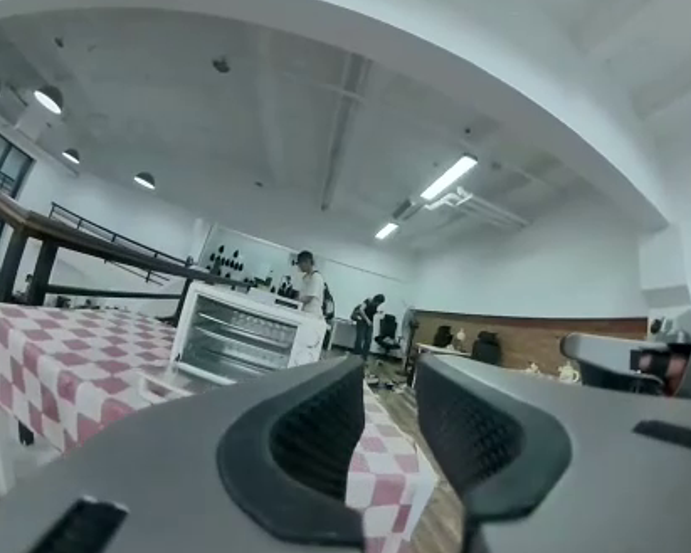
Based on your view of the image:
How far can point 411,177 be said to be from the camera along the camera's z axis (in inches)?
158.37

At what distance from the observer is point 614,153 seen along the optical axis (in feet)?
3.005

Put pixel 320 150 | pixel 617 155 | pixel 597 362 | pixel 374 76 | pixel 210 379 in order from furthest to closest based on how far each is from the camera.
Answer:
1. pixel 320 150
2. pixel 374 76
3. pixel 617 155
4. pixel 210 379
5. pixel 597 362

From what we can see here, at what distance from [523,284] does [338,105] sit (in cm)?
354.7

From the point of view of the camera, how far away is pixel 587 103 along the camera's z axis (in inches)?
37.62

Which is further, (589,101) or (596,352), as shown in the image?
(589,101)

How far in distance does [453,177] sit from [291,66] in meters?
2.468

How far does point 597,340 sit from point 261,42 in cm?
368.6

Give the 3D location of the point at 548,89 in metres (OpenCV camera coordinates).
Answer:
(1.080, -0.999, 0.867)

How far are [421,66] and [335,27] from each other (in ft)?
1.408

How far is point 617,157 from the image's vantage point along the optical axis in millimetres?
921

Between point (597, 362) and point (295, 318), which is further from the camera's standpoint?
point (295, 318)

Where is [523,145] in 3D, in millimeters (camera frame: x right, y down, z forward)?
(2127, -1558, 2319)

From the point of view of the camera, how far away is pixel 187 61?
2675 millimetres

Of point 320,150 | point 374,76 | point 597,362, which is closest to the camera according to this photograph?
point 597,362

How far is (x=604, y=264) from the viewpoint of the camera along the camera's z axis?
1901 millimetres

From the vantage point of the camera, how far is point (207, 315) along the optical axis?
836mm

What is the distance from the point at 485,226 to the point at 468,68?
3.929 m

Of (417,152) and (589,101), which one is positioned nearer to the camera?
(589,101)

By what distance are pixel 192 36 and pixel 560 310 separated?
584.9 cm

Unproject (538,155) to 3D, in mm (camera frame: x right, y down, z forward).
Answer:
(2382, -1470, 2347)

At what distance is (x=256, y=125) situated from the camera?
3917mm

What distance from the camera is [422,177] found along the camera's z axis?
387.8 cm
